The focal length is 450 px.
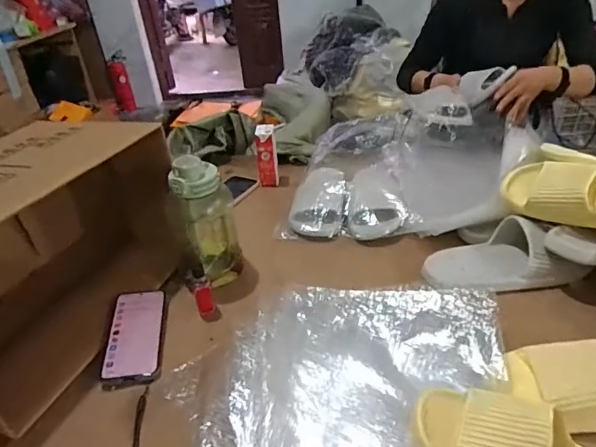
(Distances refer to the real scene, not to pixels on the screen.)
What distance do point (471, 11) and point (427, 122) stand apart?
19.13 inches

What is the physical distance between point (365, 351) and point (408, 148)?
0.597 meters

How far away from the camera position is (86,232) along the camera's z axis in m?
0.851

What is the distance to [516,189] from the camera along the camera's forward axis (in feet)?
2.528

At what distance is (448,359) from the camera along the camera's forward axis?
56.9cm

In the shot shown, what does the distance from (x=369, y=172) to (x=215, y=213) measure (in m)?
0.460

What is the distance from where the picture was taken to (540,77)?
3.507ft

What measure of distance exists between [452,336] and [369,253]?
25.5 cm

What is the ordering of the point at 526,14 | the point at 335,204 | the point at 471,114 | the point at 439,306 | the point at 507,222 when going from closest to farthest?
the point at 439,306 < the point at 507,222 < the point at 335,204 < the point at 471,114 < the point at 526,14

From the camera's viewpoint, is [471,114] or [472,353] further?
[471,114]

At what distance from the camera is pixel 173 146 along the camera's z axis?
1226 millimetres

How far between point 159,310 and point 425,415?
1.382 feet

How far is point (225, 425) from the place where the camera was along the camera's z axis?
532 millimetres

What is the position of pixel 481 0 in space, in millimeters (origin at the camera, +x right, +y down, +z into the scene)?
(527, -640, 1288)

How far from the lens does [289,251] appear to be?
82.4 cm

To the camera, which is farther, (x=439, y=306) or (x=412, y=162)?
(x=412, y=162)

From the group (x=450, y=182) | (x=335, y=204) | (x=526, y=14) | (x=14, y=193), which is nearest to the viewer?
(x=14, y=193)

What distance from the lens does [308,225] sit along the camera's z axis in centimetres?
87.5

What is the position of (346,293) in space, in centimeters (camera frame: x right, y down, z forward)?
(7.3, 10.5, 67.3)

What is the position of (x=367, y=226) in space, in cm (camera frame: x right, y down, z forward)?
(13.1, 0.6, 84.4)

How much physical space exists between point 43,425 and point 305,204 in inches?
22.95

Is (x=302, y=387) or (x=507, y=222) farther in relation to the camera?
(x=507, y=222)

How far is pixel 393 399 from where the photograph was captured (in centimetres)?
54.1
